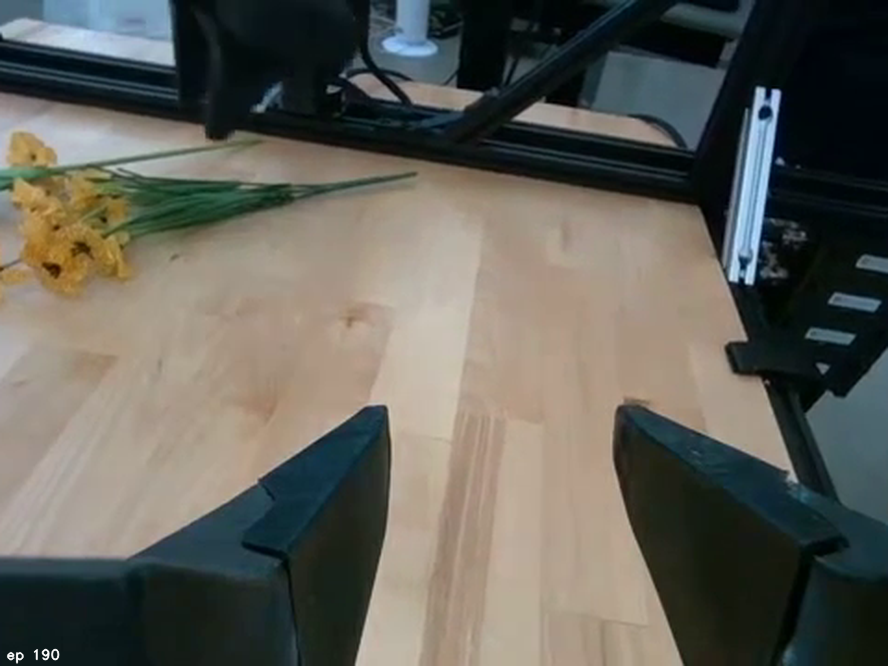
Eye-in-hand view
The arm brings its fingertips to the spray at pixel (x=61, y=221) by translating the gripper two hundred forty-two millimetres to the left, zero millimetres up and two hundred sixty-two millimetres forward.
